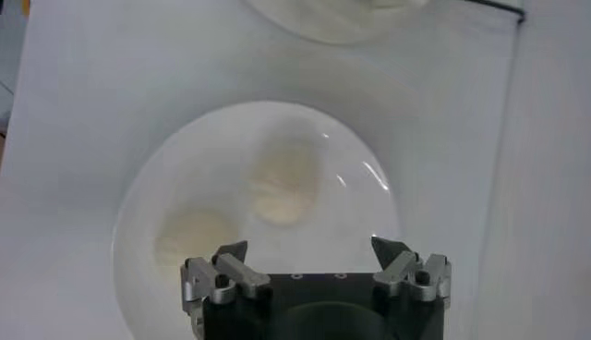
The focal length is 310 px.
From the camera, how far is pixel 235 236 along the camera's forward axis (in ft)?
1.081

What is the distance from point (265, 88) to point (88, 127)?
0.179 meters

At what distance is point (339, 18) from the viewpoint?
0.364 m

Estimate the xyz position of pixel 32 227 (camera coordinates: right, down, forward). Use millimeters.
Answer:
(-242, 47, 275)

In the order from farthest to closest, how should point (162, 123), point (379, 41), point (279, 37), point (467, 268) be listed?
point (467, 268) → point (379, 41) → point (279, 37) → point (162, 123)

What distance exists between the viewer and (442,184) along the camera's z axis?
42.4 centimetres

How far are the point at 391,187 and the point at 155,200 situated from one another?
0.916 ft

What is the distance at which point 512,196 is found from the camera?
1.460 ft

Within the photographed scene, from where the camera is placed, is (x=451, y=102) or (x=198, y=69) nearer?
(x=198, y=69)

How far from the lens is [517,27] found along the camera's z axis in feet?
1.502

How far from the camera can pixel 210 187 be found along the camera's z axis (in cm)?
31.7

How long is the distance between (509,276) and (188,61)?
50.5 centimetres

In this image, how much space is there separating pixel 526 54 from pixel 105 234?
2.015 ft

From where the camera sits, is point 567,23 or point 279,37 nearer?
point 279,37

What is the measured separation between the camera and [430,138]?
1.360 feet

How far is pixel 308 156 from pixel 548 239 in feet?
1.106

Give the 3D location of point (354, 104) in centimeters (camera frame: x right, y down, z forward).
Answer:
(7.0, -8.7, 37.6)

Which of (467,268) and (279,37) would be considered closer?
(279,37)

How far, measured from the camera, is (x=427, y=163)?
41.4 centimetres

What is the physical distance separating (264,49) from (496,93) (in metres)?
0.352

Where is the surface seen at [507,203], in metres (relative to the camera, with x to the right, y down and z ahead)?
(0.312, 0.042, 0.448)

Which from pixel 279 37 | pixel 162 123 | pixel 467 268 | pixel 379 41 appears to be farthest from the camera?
pixel 467 268

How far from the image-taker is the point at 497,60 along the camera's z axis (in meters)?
0.448
